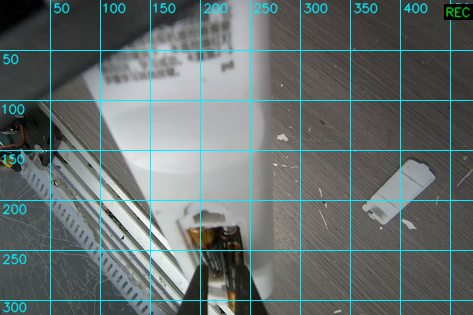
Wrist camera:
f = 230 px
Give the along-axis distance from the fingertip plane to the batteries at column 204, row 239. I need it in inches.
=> 0.2 inches
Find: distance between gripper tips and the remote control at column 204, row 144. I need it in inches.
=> 2.3 inches
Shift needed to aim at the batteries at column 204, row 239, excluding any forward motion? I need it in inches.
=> 0.2 inches left; 0.5 inches up
